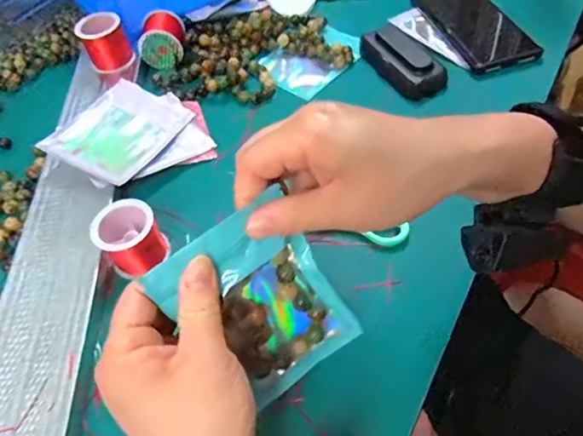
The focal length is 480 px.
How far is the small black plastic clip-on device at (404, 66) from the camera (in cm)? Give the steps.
Opposite edges: (368, 32), (435, 94)
True span ~ 9.5 cm
Span in the image = sqrt((435 - 368)**2 + (94 - 32)**2) = 91 px
Depth = focal length * true span / span in the image = 480 * 9.5 / 91 = 50.1 cm
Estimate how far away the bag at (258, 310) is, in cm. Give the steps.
Opposite edges: (205, 231), (309, 372)
True span ~ 10.0 cm
Span in the image = sqrt((309 - 205)**2 + (372 - 231)**2) = 175 px
Depth = focal length * true span / span in the image = 480 * 10.0 / 175 = 27.4 cm
